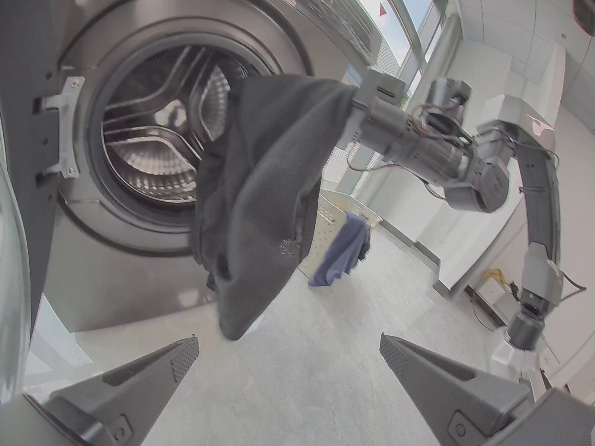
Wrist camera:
What's the physical length of the cloth located at (346, 249)?
11.6 in
Say the depth of the cloth located at (346, 249).
28.2 in
